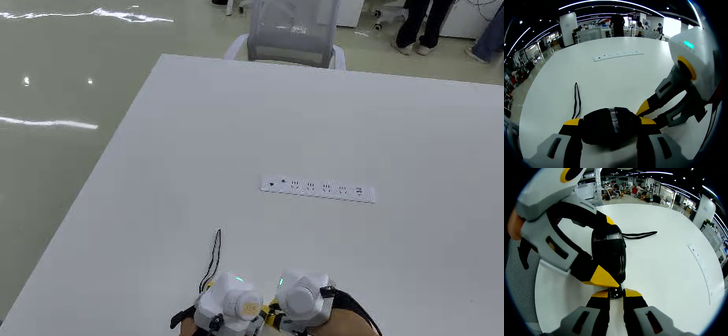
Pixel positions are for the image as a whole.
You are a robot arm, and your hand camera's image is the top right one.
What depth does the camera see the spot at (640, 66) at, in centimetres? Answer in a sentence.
Looking through the camera, the spot at (640, 66) is about 29.2 cm away.
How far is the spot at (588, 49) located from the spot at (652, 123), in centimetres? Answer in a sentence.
Between the spot at (588, 49) and the spot at (652, 123), the distance is 54.8 cm.
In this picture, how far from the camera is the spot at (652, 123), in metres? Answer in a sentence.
The camera is separated from the spot at (652, 123) by 0.079 m.
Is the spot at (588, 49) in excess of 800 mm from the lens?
no
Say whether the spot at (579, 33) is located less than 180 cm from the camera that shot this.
yes
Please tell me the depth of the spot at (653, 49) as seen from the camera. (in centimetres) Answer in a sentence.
From where the picture was taken, the spot at (653, 49) is about 48.2 cm away.
